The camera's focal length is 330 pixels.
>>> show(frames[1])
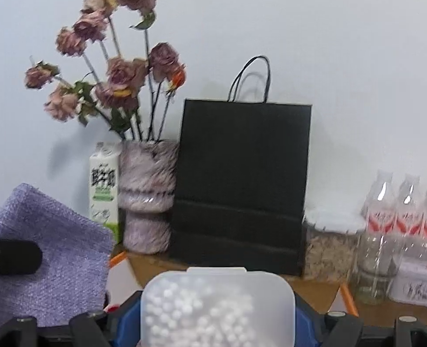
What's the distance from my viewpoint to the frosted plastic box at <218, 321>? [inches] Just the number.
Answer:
4.2
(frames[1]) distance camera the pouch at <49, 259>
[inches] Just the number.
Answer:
6.8
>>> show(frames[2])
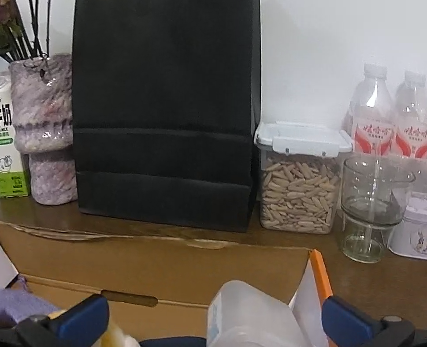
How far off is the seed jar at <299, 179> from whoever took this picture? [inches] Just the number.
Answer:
15.2
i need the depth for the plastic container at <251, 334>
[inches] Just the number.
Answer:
6.6
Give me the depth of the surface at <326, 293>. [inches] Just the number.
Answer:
7.5
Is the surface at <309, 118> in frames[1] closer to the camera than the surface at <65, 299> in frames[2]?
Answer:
No.
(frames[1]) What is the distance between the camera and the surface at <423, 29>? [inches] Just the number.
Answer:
22.0
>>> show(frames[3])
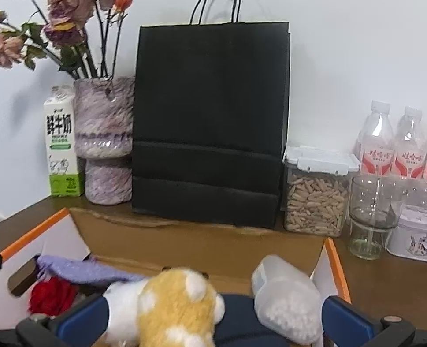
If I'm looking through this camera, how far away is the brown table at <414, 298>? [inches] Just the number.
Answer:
13.1
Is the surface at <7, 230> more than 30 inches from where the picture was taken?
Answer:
No.
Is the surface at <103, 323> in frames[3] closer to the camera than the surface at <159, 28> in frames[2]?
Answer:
Yes.
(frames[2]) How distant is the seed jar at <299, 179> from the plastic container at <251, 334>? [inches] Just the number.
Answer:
9.8
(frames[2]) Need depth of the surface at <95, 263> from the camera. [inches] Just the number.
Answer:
11.0
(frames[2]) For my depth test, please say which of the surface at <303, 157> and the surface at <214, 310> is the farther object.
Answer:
surface at <303, 157>
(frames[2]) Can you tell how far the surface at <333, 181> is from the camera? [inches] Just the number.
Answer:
14.9
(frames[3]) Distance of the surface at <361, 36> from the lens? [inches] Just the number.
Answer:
19.7
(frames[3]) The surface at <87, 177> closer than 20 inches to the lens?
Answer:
No.
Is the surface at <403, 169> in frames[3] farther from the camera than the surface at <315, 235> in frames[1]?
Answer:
No.
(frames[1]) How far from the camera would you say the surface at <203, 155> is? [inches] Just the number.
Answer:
24.6
